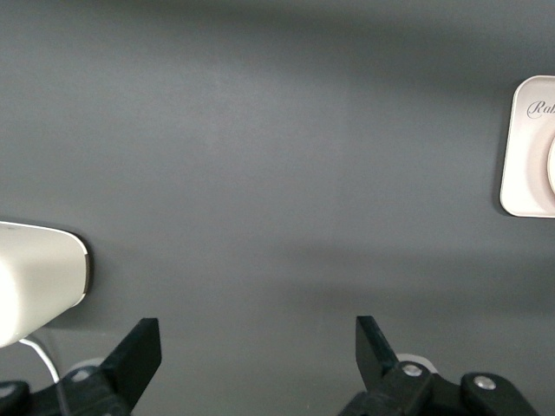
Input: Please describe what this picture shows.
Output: The picture shows a plain surface with a rounded object at the left edge, a partly visible rounded rectangular item at the right edge, and two robotic gripper fingers at the bottom.
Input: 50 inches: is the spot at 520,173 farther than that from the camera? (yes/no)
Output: no
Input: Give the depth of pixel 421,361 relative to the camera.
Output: 23.4 inches
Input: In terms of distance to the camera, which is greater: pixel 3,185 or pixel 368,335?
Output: pixel 3,185
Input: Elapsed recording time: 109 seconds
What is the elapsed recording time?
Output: 109 seconds
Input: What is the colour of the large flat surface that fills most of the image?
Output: The surface is grey.
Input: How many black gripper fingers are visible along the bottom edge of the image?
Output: Two gripper fingers
